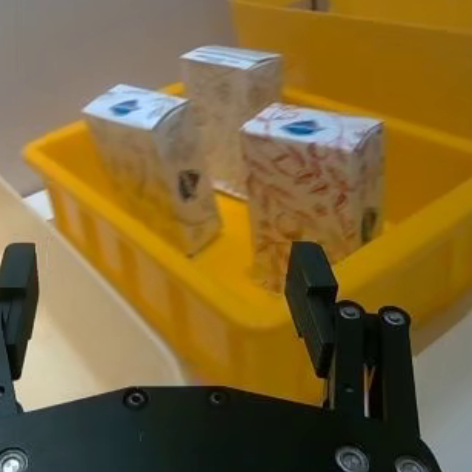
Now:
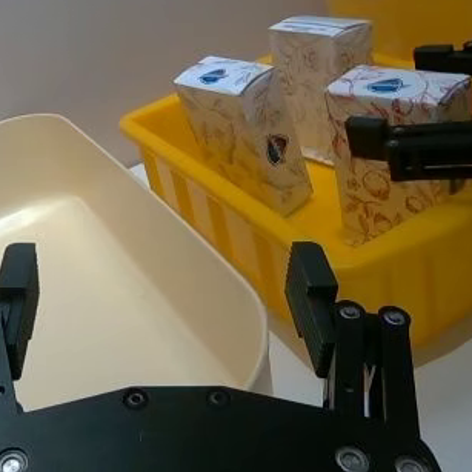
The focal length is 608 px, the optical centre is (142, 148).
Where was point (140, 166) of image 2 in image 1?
[40, 198]
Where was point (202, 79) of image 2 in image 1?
[113, 109]
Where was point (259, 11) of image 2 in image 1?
[168, 37]
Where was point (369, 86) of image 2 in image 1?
[285, 127]
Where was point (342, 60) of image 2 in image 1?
[254, 94]
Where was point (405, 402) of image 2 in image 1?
on the gripper
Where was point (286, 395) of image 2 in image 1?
hidden
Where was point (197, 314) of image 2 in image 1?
[106, 366]
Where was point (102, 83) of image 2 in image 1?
[4, 106]
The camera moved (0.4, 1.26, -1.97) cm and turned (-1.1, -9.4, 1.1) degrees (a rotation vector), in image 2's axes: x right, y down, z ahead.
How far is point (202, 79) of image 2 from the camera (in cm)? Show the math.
In image 1: (113, 109)
Lens distortion: small
Without the rotation = (113, 109) rotated by (1.1, 9.4, -1.1) degrees = (212, 97)
Parallax in y = 97 - 79 = 18 px
Pixels from centre = 97 - 148 = -51 px
Depth = (focal length * move down - pixels from centre * move ahead) / parallax = (608 * 1.26 - (-51) * (-1.97)) / 18 = (766.08 - 100.47) / 18 = 665.61 / 18 = 37.0 cm
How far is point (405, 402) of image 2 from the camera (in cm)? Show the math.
In image 1: it moves with the camera, so can't triangulate
Depth by eye ~ 13.6 cm
